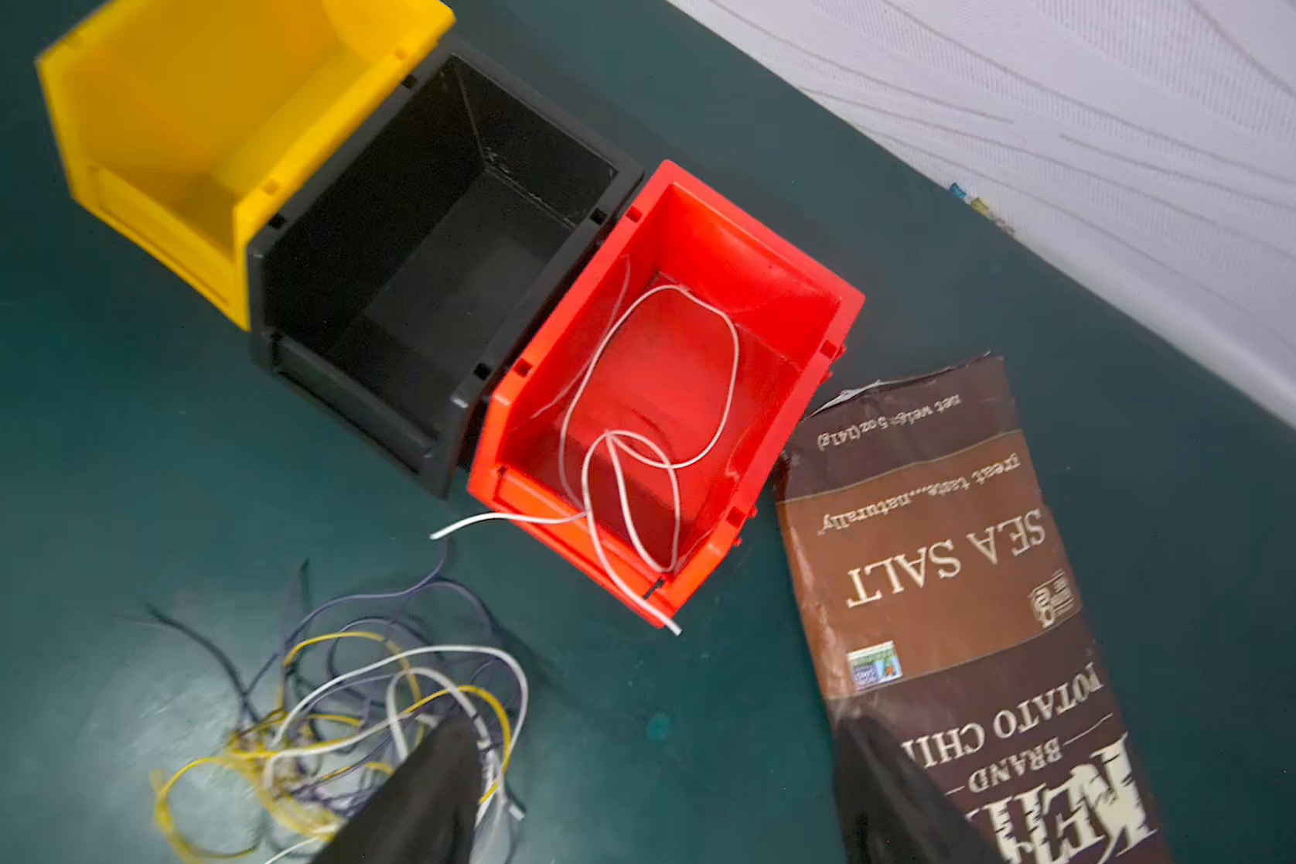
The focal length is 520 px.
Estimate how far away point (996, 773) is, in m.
0.28
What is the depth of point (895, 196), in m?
0.38
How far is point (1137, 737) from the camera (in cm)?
31.7
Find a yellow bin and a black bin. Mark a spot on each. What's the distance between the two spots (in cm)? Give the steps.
Yellow bin: at (206, 98), depth ≈ 28.5 cm
Black bin: at (417, 259), depth ≈ 31.8 cm
Offset across the image ≈ 12.4 cm
Depth offset = 31.8 − 28.5 = 3.3 cm
Distance = √(offset across the image² + depth offset²) = √(12.4² + 3.3²) = 12.8 cm
